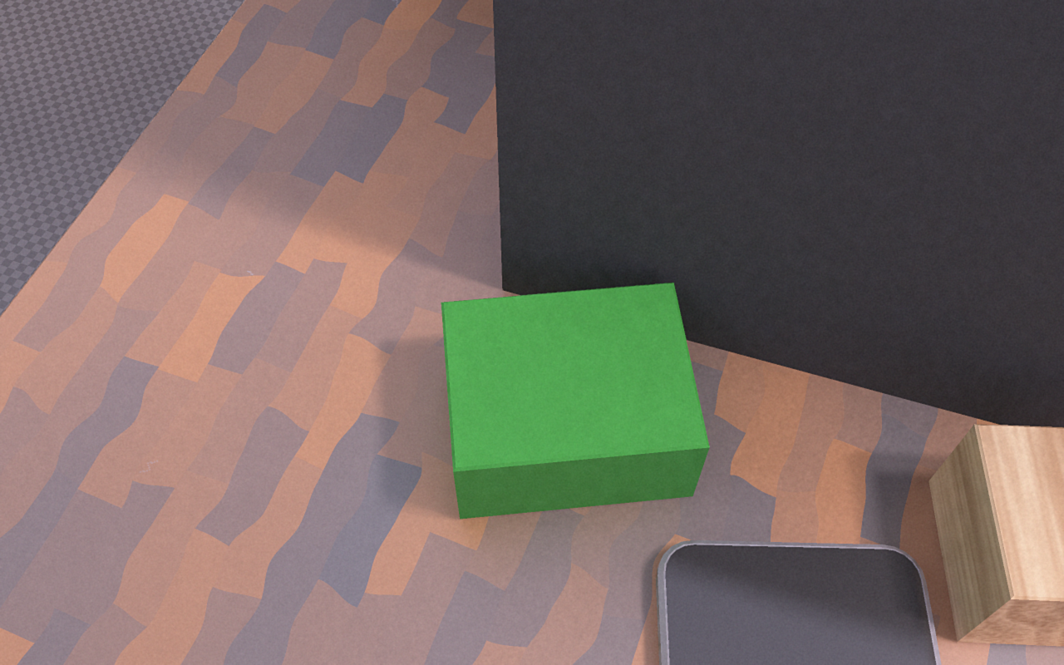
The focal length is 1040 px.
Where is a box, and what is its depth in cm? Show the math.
Location: (571, 401)
Endpoints: (449, 410), (696, 388)
Apparent size = sqrt((696 - 449)^2 + (410 - 388)^2) = 248 px
True size: about 7.0 cm
Depth = focal length * true size / apparent size = 1040 * 7.0 / 248 = 29.4 cm
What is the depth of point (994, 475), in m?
0.275
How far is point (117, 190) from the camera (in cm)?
37.6
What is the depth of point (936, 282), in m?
0.282
